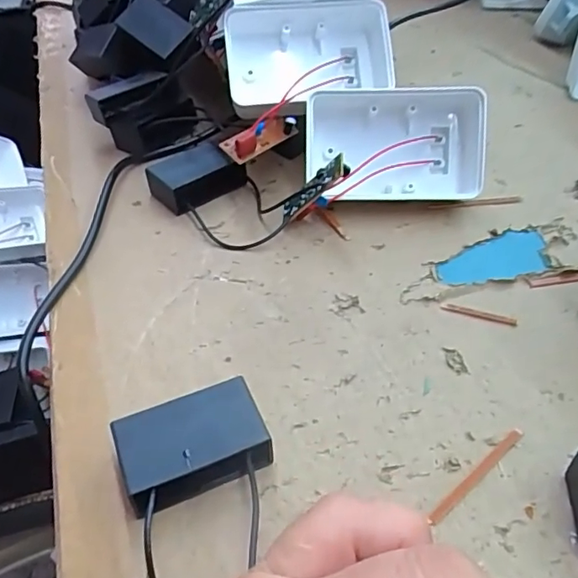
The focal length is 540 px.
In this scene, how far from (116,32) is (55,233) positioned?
0.513 feet

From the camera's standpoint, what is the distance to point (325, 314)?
0.789 ft

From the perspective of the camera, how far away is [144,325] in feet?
0.780

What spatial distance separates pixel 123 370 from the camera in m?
0.222

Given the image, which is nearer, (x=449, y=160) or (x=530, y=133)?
(x=449, y=160)

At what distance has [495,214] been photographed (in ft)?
0.948

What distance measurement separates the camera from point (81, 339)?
0.756 ft

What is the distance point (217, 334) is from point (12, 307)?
0.947 feet

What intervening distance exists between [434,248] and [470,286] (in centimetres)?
3.0

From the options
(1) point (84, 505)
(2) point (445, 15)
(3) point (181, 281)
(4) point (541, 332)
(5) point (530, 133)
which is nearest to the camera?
(1) point (84, 505)

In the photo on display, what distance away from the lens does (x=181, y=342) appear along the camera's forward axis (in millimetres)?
231

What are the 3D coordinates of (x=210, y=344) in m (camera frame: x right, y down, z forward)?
(-0.033, 0.024, 0.229)

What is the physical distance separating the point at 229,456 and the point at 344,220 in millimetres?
154

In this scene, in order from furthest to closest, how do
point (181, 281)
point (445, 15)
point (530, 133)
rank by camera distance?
point (445, 15) > point (530, 133) > point (181, 281)

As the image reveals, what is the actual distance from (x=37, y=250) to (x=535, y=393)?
14.87 inches

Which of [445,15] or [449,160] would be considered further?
[445,15]

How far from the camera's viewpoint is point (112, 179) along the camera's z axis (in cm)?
31.3

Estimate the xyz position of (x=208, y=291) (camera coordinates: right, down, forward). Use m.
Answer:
(-0.038, 0.001, 0.255)

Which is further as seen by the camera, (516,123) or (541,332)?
(516,123)

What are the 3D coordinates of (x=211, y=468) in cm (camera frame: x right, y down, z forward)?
(-2.5, 5.7, 17.3)

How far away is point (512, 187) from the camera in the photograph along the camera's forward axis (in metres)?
0.308

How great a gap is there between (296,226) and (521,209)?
0.120 m

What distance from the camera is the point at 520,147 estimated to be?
1.109ft
